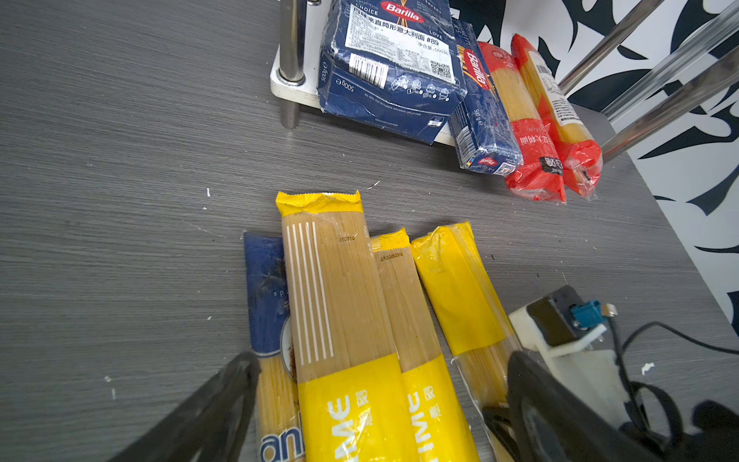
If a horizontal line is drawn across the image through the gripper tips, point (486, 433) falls below it.
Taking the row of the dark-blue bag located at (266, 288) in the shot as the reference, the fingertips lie below it.
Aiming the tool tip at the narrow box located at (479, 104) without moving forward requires 12 cm to the right and 6 cm up.
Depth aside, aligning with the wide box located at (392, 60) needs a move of 2 cm to the right and 10 cm up.
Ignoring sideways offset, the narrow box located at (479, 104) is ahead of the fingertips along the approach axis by 27 cm.
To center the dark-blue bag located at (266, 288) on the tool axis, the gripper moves 10 cm to the left and 6 cm down.
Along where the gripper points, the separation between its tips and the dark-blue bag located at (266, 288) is 12 cm.
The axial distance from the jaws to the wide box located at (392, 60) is 22 cm.
